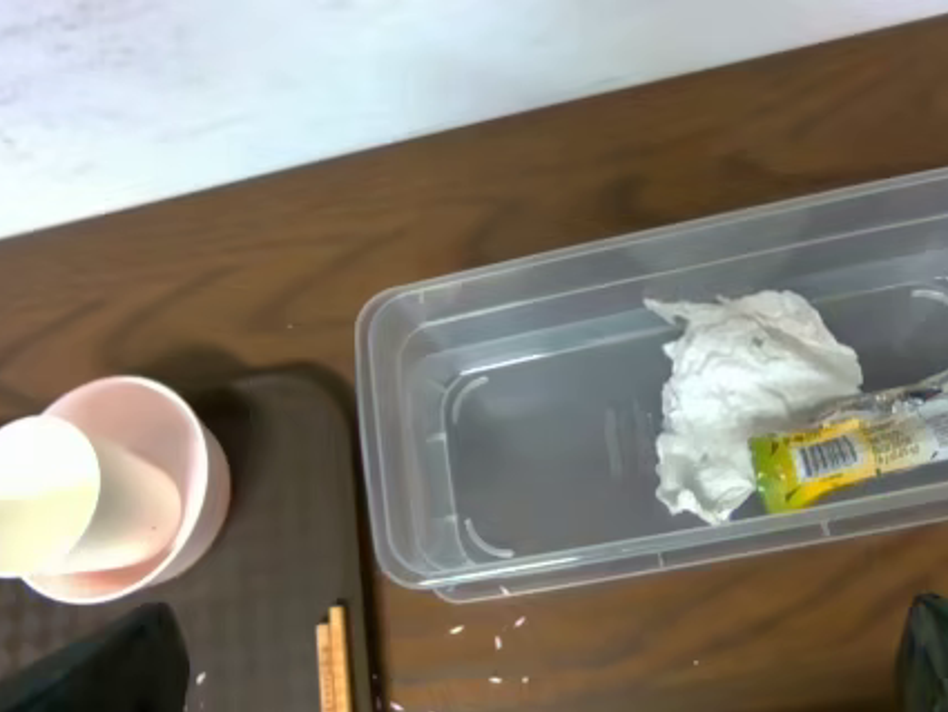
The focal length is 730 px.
- Is the gripper going to be short of the small white bowl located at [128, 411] even after moving 200mm in the direction it points? Yes or no?
= Yes
- Left or right of the gripper: the small white bowl?
= left
